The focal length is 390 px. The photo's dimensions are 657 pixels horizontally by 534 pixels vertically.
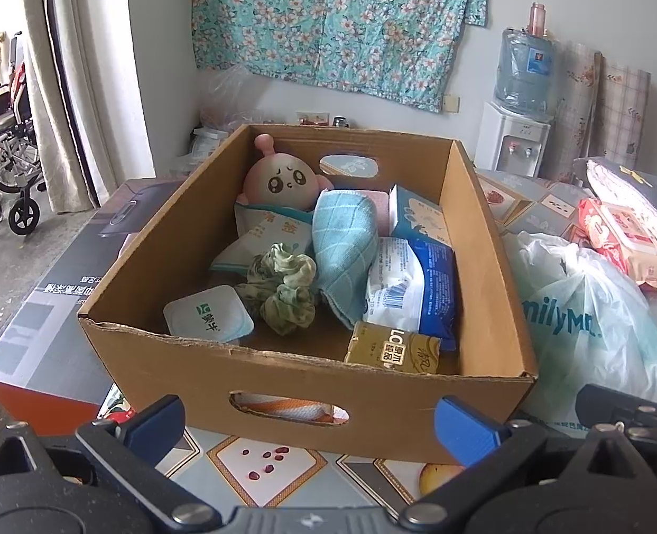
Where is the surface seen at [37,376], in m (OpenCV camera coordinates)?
(-0.336, 0.118, 0.355)

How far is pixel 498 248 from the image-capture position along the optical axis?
0.28 metres

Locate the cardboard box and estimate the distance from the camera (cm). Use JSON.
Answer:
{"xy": [307, 369], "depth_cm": 20.2}

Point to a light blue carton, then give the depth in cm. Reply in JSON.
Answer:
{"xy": [418, 213], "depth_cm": 45.8}

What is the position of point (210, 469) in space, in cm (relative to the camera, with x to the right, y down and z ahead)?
(-8.4, 14.3, 24.8)

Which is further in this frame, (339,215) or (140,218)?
(140,218)

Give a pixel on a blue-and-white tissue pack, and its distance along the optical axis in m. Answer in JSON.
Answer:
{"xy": [413, 285], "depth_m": 0.359}

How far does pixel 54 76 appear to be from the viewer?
3.713 ft

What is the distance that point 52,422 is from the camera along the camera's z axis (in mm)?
357

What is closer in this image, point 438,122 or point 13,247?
point 13,247

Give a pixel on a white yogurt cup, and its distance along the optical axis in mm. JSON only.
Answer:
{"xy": [207, 314], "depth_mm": 316}

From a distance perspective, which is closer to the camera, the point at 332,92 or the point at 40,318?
the point at 40,318

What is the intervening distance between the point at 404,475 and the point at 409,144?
15.49 inches

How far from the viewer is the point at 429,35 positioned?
1549 mm

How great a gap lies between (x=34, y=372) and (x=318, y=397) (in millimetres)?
372

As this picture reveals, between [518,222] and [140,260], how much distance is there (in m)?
0.52

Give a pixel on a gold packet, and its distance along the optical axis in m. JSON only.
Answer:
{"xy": [394, 353], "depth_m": 0.313}

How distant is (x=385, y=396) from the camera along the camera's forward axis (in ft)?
0.67

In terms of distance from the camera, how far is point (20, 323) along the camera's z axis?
42.0 centimetres

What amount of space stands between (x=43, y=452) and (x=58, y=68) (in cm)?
165.7

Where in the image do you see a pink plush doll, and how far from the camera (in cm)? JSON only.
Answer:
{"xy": [278, 182], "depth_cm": 47.8}

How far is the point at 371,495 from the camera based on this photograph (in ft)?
0.76

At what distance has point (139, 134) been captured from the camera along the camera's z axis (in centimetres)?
138.8
